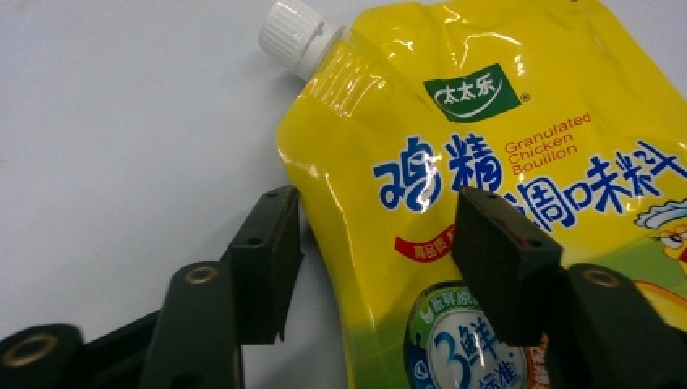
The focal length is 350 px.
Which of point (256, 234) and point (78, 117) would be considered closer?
point (256, 234)

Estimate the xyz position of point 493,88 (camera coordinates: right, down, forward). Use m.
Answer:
(0.055, -0.039, 0.128)

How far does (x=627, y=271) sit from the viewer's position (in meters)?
0.10

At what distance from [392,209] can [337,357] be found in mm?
45

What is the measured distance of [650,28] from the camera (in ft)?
0.50

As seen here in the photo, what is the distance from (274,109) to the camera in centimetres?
12.7

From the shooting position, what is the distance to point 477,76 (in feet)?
0.43

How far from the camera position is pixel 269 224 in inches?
2.96

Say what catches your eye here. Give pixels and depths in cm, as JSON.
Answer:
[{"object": "yellow pouch", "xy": [519, 187], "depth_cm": 11.6}]

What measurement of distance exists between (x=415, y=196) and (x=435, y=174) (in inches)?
0.42

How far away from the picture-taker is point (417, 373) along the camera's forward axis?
8.6cm

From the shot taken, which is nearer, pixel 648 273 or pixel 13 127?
pixel 648 273

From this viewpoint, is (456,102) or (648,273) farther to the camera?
(456,102)

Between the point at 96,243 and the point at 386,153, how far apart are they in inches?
3.66

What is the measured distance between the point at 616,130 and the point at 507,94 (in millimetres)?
40

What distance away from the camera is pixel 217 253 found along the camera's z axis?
10.7 cm

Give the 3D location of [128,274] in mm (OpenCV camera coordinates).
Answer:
(-64, 24, 104)

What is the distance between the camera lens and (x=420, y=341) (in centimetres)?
9.0
